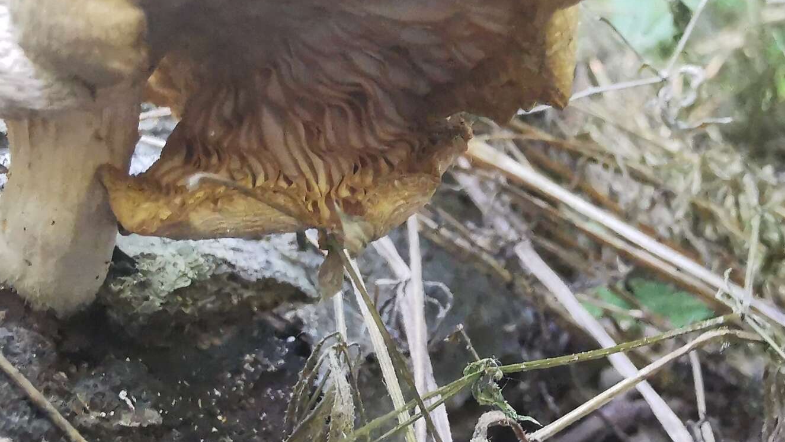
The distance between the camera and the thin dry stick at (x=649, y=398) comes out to 20.9 centimeters.
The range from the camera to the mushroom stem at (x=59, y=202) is 17.2 centimeters.
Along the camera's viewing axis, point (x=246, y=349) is 20.5 centimeters out.
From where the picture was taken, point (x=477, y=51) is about 18.1 centimeters away.
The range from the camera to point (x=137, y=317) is 19.2 centimeters.
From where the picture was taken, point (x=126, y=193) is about 16.9 centimeters away.
